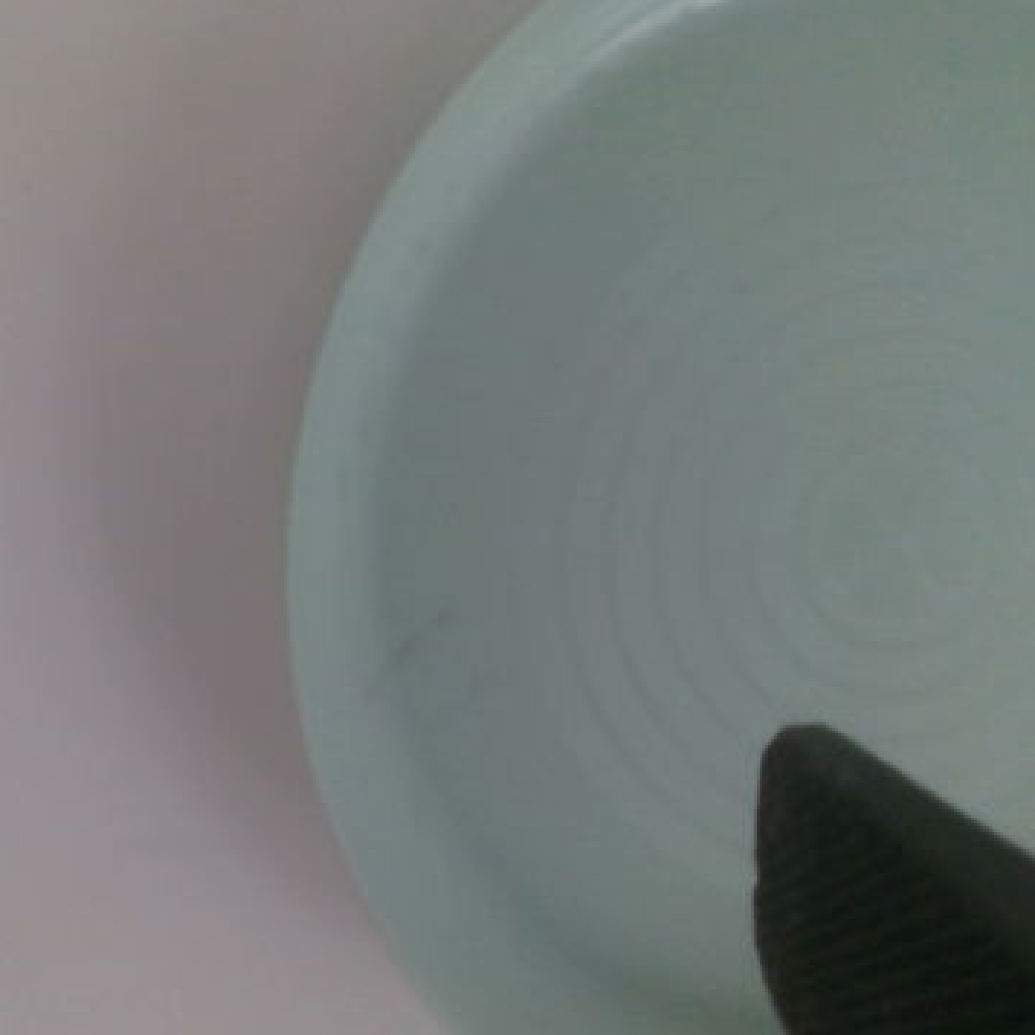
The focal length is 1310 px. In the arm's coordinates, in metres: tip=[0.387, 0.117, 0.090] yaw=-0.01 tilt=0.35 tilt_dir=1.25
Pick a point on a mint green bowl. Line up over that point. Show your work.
Mint green bowl: pixel (775, 430)
Going straight down, the gripper lands at: (311, 701)
Offset right in the image ≈ 0.069 m
Offset up in the image ≈ 0.035 m
Image right, in the arm's axes = (cos(yaw), sin(yaw)) = (cos(-0.01), sin(-0.01)) = (1.000, -0.010)
Image up, in the arm's axes = (-sin(yaw), cos(yaw)) = (0.010, 1.000)
Move = offset right · image right + offset up · image up = 0.069 · (1.000, -0.010) + 0.035 · (0.010, 1.000) = (0.069, 0.034) m
New position = tip + move = (0.387, 0.117) + (0.069, 0.034) = (0.456, 0.151) m
Length of the move = √(0.069² + 0.034²) = 0.077 m
Lined up already (within 0.02 m)? 0.077 ≥ 0.02, so no
